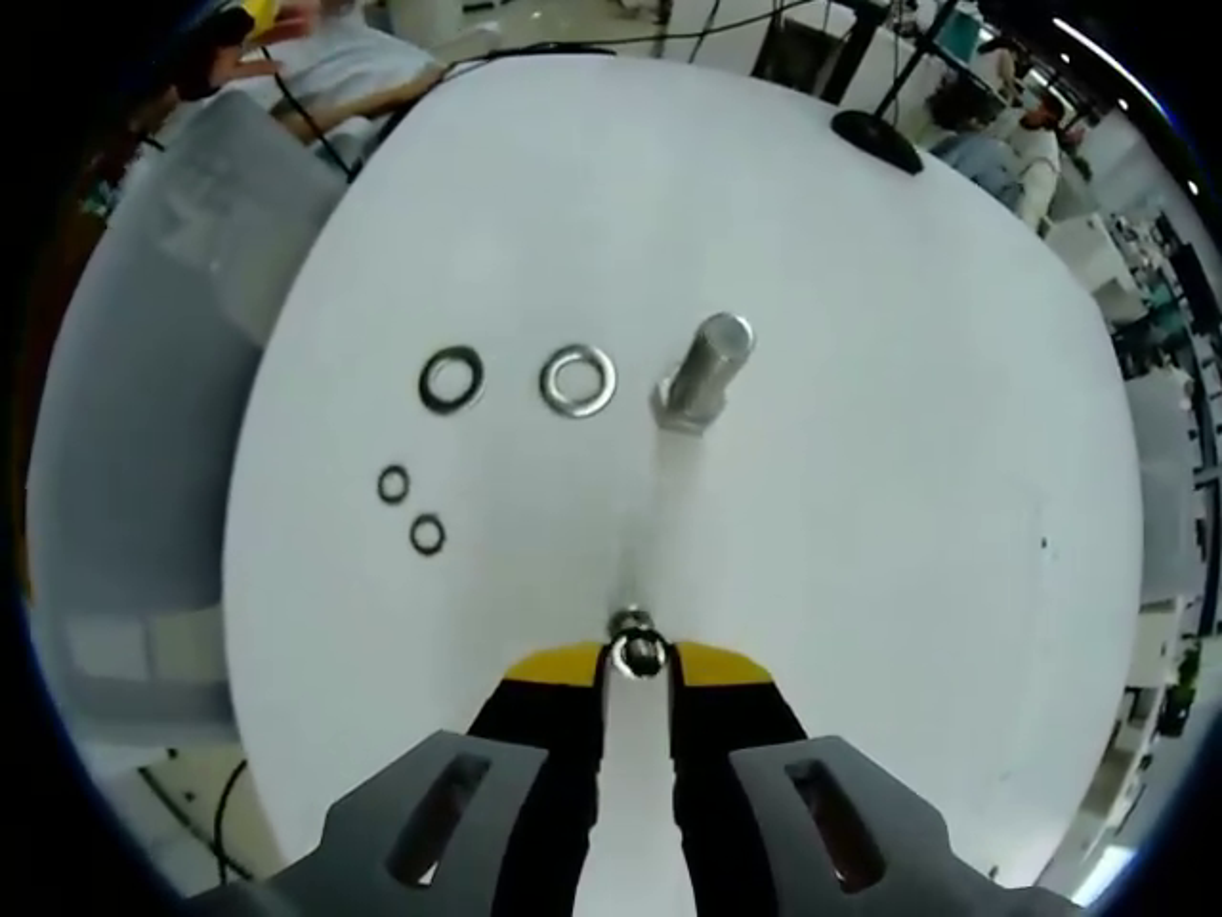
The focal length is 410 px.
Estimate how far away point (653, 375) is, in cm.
18.5
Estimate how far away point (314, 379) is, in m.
0.174
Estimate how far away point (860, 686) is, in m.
0.163
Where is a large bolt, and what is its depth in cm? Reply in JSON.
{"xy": [705, 373], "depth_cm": 13.3}
